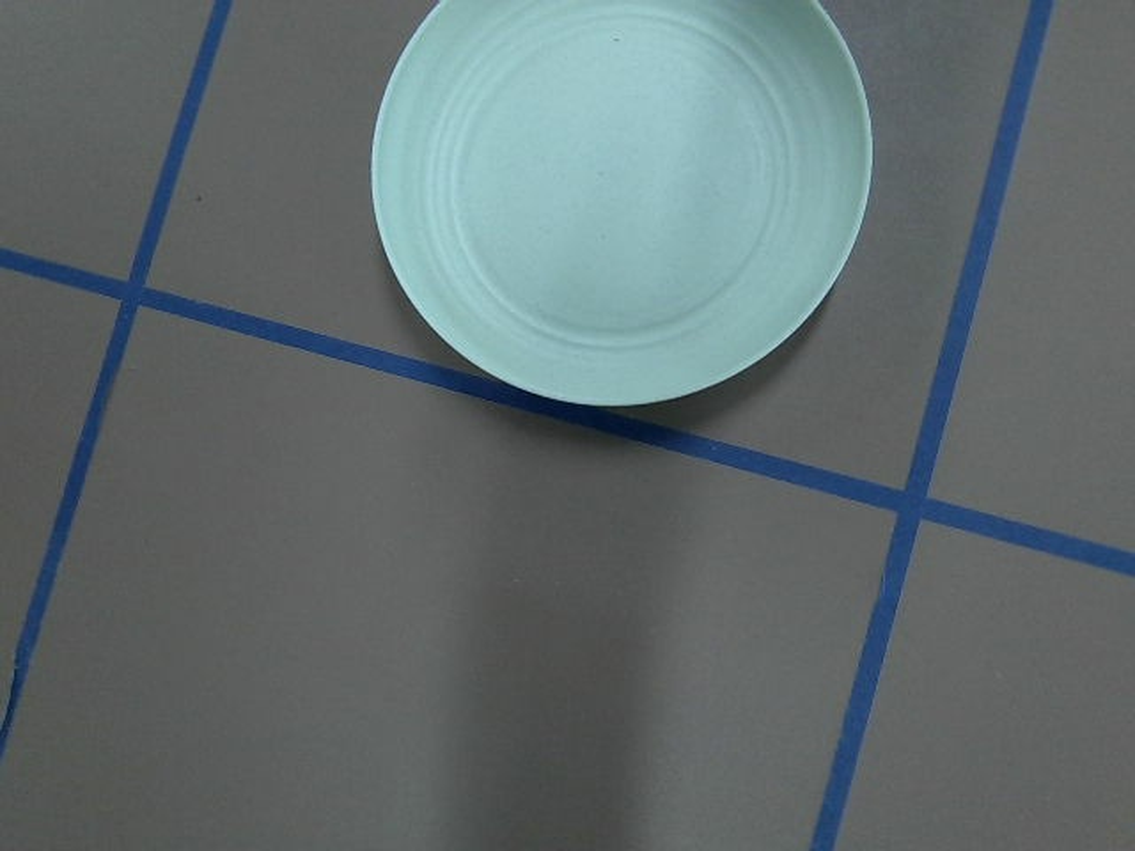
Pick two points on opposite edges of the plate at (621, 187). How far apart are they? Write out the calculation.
Real span ≈ 22.6 cm
Opposite edges: (375, 202), (864, 202)
Span in pixels = 864 − 375 = 489 px
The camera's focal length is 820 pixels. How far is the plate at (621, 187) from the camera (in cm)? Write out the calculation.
Distance = focal length × real span / span in pixels = 820 × 22.6 / 489 = 37.9 cm
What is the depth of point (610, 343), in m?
0.392
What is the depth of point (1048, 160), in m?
0.380
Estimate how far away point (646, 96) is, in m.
0.401
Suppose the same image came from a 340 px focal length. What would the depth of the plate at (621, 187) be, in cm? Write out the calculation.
Distance = focal length × real span / span in pixels = 340 × 22.6 / 489 = 15.7 cm
